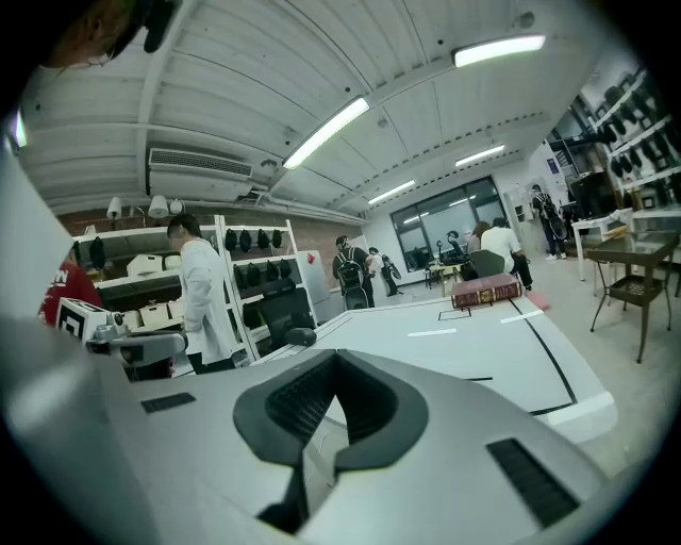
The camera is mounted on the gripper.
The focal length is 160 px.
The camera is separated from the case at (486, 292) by 15.2 inches.
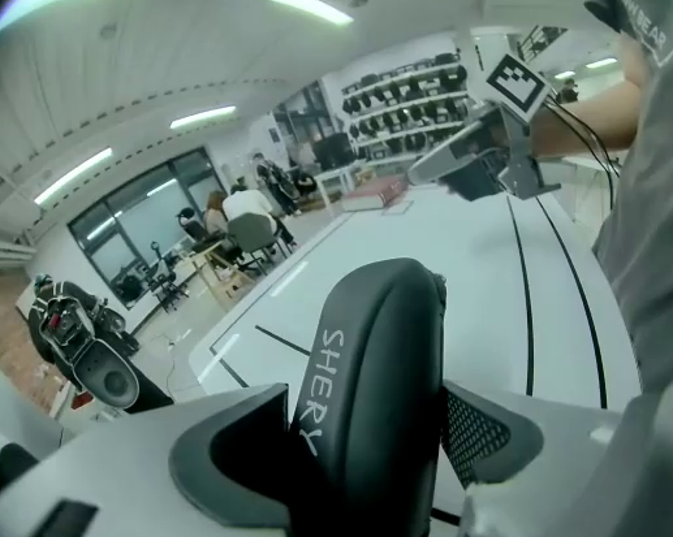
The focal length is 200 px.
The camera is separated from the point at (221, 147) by 158.0 inches.
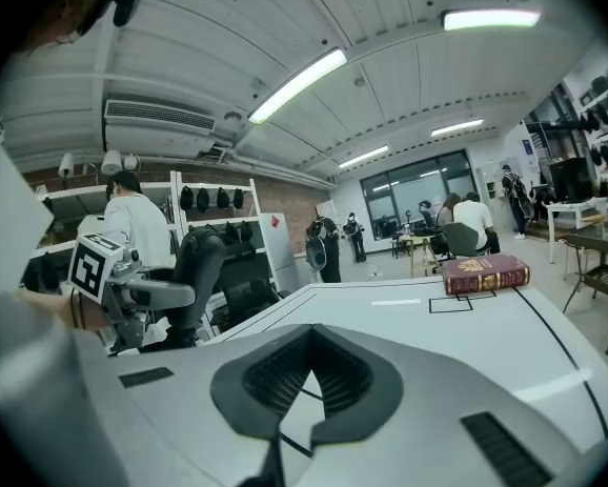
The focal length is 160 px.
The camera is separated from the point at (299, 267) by 104.0 inches.
